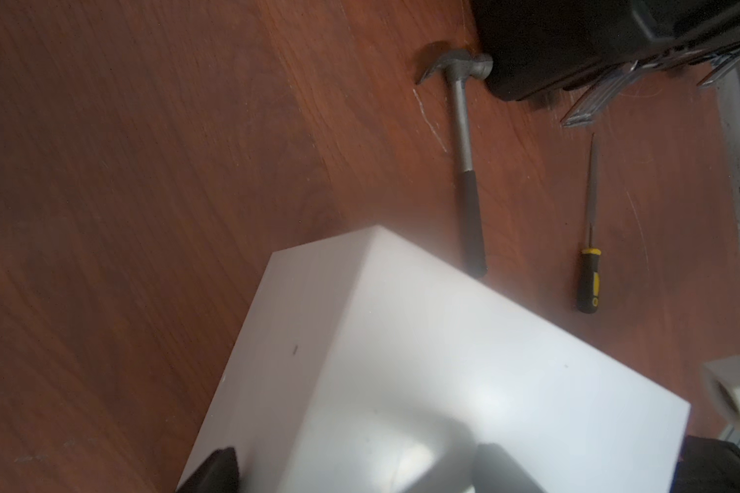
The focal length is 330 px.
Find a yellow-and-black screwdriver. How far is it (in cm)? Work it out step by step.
Pixel: (589, 281)
Edges: (587, 312), (594, 143)
Apparent span = sqrt((594 - 587)^2 + (312 - 143)^2) = 169 px
Physical span ≈ 16.0 cm
Depth = focal length * physical span / apparent span = 330 * 16.0 / 169 = 31.2 cm
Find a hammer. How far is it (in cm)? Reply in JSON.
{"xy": [459, 64], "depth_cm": 25.3}
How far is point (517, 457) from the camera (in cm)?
10.5
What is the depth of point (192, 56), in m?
0.191
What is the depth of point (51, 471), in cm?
16.7
